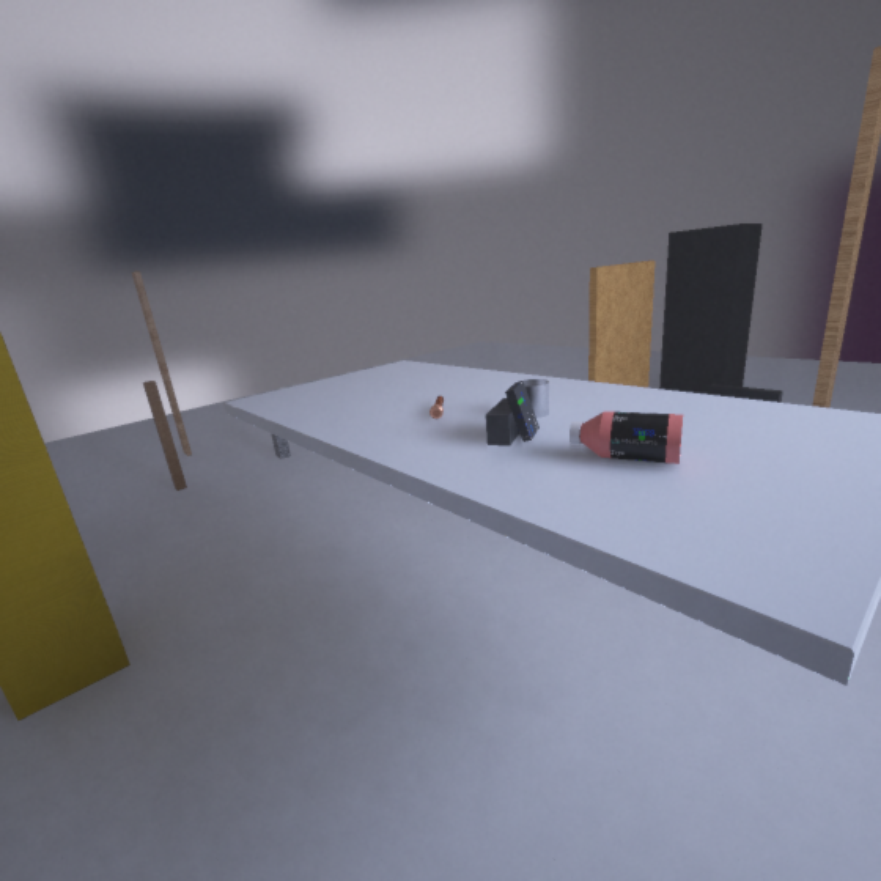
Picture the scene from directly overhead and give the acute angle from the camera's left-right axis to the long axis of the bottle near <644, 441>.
27°.
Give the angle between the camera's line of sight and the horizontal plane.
19°.
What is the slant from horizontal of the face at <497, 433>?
90°.
